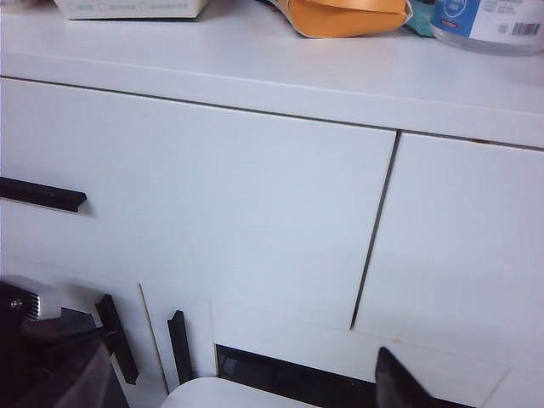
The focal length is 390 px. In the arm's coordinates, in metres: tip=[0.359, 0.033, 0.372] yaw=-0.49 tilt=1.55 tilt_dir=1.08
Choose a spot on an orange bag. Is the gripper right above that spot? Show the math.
Orange bag: pixel (348, 15)
Going straight down, the gripper lands at: (240, 353)
Gap right in the image ≈ 0.054 m
Gap up in the image ≈ 0.247 m
Image right, in the arm's axes = (cos(yaw), sin(yaw)) = (cos(-0.49), sin(-0.49)) = (0.882, -0.471)
Image up, in the arm's axes = (-sin(yaw), cos(yaw)) = (0.471, 0.882)
Move = gap right · image right + gap up · image up = 0.054 · (0.882, -0.471) + 0.247 · (0.471, 0.882) = (0.164, 0.192) m
Goal = tip + move = (0.359, 0.033) + (0.164, 0.192) = (0.523, 0.225) m
Length of the move = √(0.164² + 0.192²) = 0.253 m
Lined up (within 0.02 m)? 0.253 ≥ 0.02, so no
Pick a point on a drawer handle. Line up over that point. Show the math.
Drawer handle: pixel (42, 194)
Going straight down, the gripper lands at: (240, 353)
Gap right in the image ≈ -0.176 m
Gap up in the image ≈ 0.194 m
Image right, in the arm's axes = (cos(yaw), sin(yaw)) = (cos(-0.49), sin(-0.49)) = (0.882, -0.471)
Image up, in the arm's axes = (-sin(yaw), cos(yaw)) = (0.471, 0.882)
Move = gap right · image right + gap up · image up = -0.176 · (0.882, -0.471) + 0.194 · (0.471, 0.882) = (-0.064, 0.254) m
Goal = tip + move = (0.359, 0.033) + (-0.064, 0.254) = (0.295, 0.287) m
Length of the move = √((-0.064)² + 0.254²) = 0.262 m
Lined up already (within 0.02 m)? 0.262 ≥ 0.02, so no
